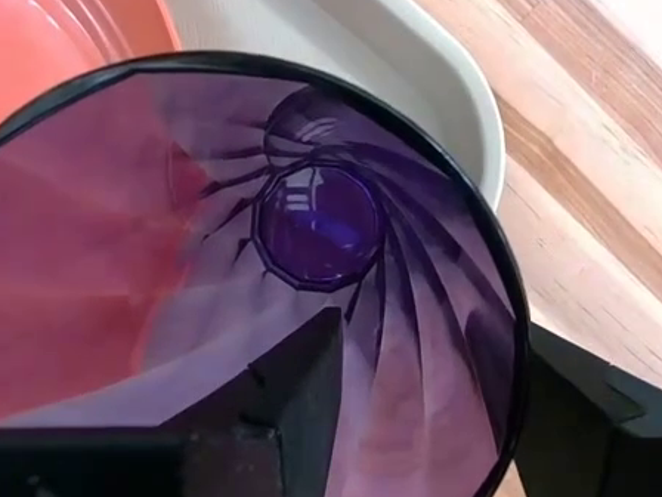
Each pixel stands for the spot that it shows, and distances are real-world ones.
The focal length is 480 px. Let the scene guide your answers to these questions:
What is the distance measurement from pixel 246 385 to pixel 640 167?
0.219 m

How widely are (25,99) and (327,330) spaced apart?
194 millimetres

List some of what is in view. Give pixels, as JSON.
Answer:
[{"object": "cup", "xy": [387, 373]}]

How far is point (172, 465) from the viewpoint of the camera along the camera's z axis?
0.117 feet

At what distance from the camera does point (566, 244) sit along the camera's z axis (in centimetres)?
22.0

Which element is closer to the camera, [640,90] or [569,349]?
[569,349]

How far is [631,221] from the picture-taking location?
21.6cm

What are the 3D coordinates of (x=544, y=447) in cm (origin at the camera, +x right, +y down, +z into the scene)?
(3.5, 3.3, 7.6)

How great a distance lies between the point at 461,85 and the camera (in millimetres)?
194

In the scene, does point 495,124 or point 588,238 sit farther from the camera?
point 588,238

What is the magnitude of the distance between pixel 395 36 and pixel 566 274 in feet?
0.449

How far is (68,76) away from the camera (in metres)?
0.209

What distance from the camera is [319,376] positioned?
0.251 feet

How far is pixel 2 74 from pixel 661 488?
10.12 inches

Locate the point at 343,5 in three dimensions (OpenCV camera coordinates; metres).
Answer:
(0.006, -0.104, 0.203)

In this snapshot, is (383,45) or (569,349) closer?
(569,349)

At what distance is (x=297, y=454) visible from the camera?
2.60 inches

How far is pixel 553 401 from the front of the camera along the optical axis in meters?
0.071
